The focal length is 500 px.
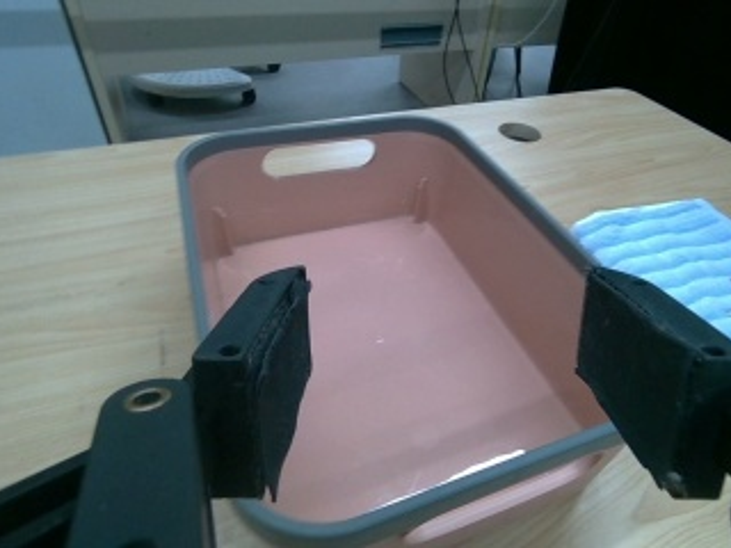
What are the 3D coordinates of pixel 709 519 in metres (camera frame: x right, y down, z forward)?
(0.173, 0.123, 0.237)

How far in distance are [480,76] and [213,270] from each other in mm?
1566

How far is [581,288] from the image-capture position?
0.839 feet

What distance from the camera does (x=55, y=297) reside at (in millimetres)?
339

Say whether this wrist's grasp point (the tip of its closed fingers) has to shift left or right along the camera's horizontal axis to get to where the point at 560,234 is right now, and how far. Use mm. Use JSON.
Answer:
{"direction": "right", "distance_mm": 91}

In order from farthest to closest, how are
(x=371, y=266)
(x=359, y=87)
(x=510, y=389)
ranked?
1. (x=359, y=87)
2. (x=371, y=266)
3. (x=510, y=389)

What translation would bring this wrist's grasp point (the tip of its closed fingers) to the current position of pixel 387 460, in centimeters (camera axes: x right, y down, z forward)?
(-0.4, 8.9, 14.4)

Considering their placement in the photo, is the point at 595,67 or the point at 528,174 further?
the point at 595,67

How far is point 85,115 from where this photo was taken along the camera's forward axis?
1.306m

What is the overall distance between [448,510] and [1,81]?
1.437 meters

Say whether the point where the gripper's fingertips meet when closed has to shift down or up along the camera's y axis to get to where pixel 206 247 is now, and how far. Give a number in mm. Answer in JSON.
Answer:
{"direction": "up", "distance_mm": 24}

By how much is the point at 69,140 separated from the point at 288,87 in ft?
3.082

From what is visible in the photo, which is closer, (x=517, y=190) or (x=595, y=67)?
(x=517, y=190)

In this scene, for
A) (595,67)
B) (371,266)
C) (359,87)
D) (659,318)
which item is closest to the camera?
(659,318)

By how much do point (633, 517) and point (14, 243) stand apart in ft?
1.449

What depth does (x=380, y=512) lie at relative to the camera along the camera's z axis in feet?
0.517

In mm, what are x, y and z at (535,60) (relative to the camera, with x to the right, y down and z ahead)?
(701, -878, 1993)

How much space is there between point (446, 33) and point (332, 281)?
4.729 ft

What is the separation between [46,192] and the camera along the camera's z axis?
16.89 inches

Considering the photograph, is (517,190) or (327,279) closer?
(517,190)

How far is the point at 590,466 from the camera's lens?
0.679ft

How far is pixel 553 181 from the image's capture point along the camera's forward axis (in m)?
0.481

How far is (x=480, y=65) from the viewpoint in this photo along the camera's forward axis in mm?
1633

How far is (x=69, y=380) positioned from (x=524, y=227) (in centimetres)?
27.9

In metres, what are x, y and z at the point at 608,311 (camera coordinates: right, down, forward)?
(0.044, 0.007, 0.087)

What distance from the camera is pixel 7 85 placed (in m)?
1.197

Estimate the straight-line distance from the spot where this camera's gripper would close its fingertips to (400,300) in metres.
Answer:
0.233
